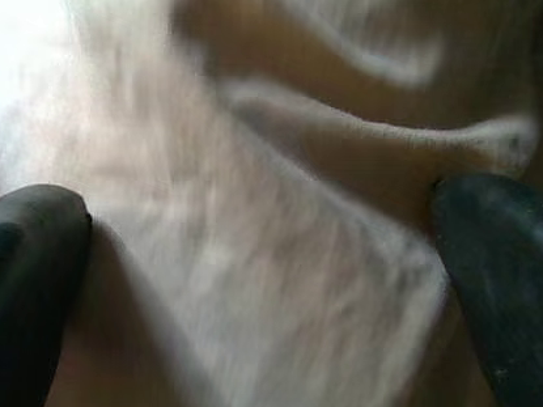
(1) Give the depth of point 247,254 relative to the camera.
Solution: It's about 0.094 metres away.
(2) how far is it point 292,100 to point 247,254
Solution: About 0.030 metres.
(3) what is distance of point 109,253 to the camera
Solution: Roughly 0.097 metres.
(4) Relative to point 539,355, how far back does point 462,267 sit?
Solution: About 0.022 metres.
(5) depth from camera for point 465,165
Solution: Roughly 0.106 metres from the viewpoint.
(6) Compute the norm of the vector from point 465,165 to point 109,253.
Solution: About 0.071 metres apart.
